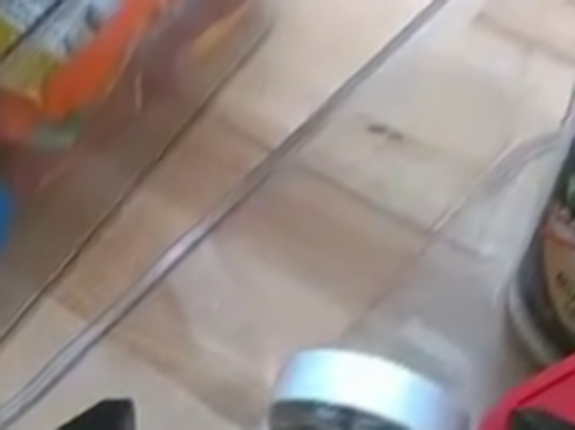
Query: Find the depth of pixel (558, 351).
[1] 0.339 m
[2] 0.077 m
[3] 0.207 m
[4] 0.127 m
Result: 3
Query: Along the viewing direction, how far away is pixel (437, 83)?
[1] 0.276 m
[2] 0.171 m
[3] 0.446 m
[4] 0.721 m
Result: 1
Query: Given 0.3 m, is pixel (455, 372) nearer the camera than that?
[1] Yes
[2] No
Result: 1
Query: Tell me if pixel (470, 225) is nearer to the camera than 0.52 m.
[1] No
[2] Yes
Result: 2
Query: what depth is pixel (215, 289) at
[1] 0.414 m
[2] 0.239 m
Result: 2
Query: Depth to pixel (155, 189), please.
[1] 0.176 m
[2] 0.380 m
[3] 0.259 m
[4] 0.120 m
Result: 3
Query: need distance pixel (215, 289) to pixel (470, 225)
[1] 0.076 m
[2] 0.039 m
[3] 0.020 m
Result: 1
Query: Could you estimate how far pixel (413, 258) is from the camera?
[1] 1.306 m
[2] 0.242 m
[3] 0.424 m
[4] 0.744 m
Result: 2
